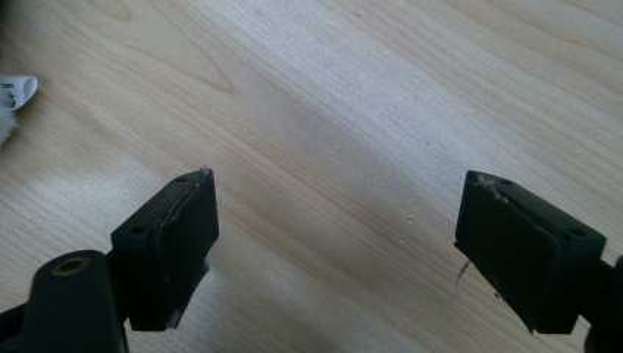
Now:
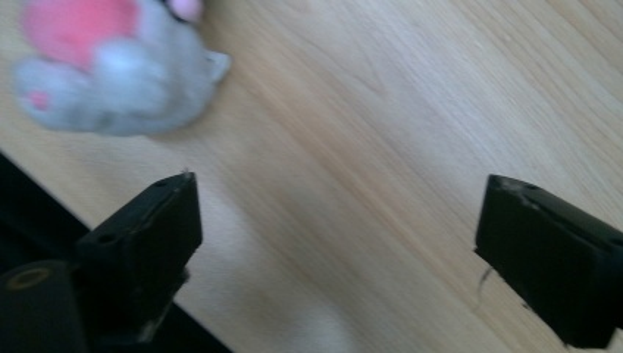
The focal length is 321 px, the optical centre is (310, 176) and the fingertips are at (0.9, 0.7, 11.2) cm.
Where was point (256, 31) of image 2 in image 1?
[75, 48]
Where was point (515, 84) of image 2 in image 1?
[381, 57]
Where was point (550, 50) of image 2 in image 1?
[410, 17]
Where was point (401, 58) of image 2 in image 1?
[248, 50]
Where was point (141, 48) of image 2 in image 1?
out of view
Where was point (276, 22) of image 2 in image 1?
[98, 36]
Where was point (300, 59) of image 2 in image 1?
[131, 70]
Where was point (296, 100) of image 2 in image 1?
[133, 117]
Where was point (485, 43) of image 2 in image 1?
[338, 20]
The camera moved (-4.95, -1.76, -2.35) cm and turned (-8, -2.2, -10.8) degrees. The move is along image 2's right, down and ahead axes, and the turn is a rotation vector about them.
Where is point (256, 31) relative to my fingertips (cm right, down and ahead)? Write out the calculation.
Match in image 1: (75, 48)
Lens distortion: small
Without the rotation = (75, 48) rotated by (8, 2.2, 10.8) degrees = (110, -47)
Disparity in x = 110 − 256 = -146 px
Pixels from centre = 110 − 310 = -200 px
Depth = (focal length × move right − pixels from centre × move ahead) ÷ disparity = (321 × (-4.95) − (-200) × (-2.35)) ÷ (-146) = (-1588.95 − 470) ÷ (-146) = -2058.95 ÷ (-146) = 14.1 cm
Right of the camera = (x − centre x) × depth ÷ focal length = (256 − 310) × 14.1 ÷ 321 = -2.4 cm
Down from the camera = (y − centre y) × depth ÷ focal length = (31 − 176) × 14.1 ÷ 321 = -6.4 cm
From the fingertips = (right, down, depth) − fingertips = (-2.4, -6.4, 14.1) − (0.9, 0.7, 11.2) = (-3.3, -7.1, 2.9) cm
If I closed now, would that point be between the fingertips? no
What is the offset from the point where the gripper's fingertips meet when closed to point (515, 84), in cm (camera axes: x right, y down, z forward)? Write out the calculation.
Match in image 1: (381, 57)
Lens distortion: small
Without the rotation = (381, 57) rotated by (8, 2.2, 10.8) degrees = (426, 20)
Disparity in x = 426 − 515 = -89 px
Pixels from centre = 426 − 310 = 116 px
Depth = (focal length × move right − pixels from centre × move ahead) ÷ disparity = (321 × (-4.95) − 116 × (-2.35)) ÷ (-89) = (-1588.95 − (-272.6)) ÷ (-89) = -1316.35 ÷ (-89) = 14.8 cm
Right of the camera = (x − centre x) × depth ÷ focal length = (515 − 310) × 14.8 ÷ 321 = 9.5 cm
Down from the camera = (y − centre y) × depth ÷ focal length = (84 − 176) × 14.8 ÷ 321 = -4.2 cm
From the fingertips = (right, down, depth) − fingertips = (9.5, -4.2, 14.8) − (0.9, 0.7, 11.2) = (8.6, -4.9, 3.6) cm
If I closed now, would that point be between the fingertips? no
